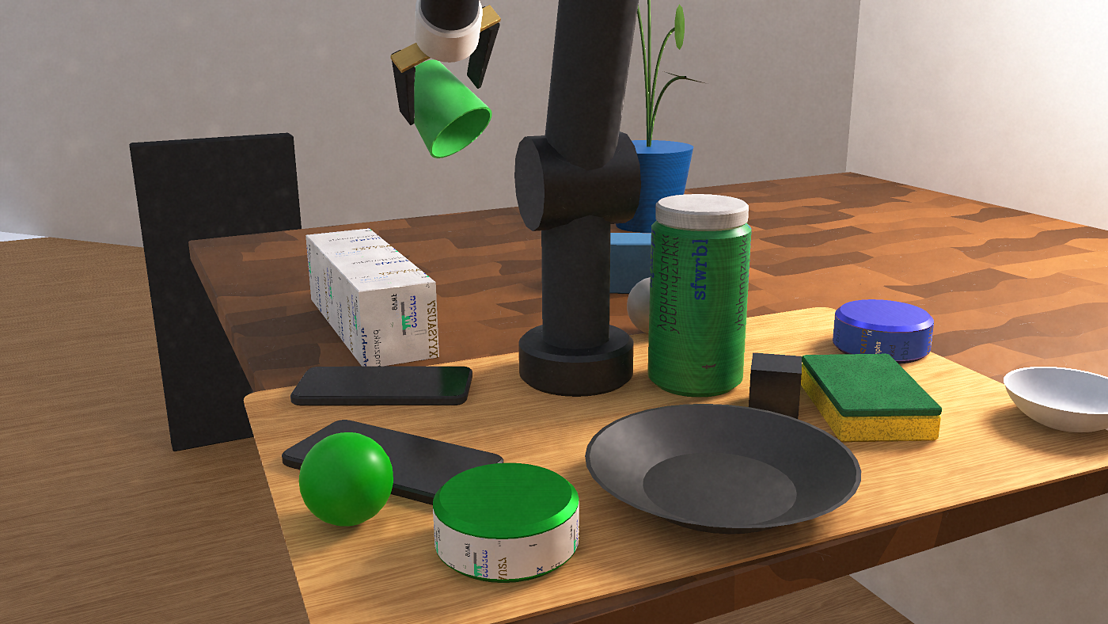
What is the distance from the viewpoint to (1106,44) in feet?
4.263

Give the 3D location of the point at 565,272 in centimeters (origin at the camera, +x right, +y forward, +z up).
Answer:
(0.9, 78.3, 3.1)

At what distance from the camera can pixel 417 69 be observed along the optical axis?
3.833 feet

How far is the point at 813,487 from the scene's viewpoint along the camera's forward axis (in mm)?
631

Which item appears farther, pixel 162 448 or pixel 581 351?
pixel 162 448

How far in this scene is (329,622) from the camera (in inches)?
20.22

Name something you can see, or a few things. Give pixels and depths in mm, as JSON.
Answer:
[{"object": "can", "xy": [883, 329], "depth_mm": 850}, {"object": "jar", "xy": [698, 294], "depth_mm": 761}]

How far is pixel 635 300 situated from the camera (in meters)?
0.917

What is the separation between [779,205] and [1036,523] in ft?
2.056

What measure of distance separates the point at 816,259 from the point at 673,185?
0.735 feet

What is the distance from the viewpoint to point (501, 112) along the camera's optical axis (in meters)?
3.613

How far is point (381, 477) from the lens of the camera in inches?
23.21

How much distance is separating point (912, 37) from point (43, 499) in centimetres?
205.7

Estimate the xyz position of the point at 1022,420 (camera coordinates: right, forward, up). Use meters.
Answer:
(0.356, 0.746, -0.083)

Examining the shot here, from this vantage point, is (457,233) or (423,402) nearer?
(423,402)

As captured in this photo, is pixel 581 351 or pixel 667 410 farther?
pixel 581 351

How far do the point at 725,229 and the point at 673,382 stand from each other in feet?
0.430

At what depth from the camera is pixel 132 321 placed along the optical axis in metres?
3.451
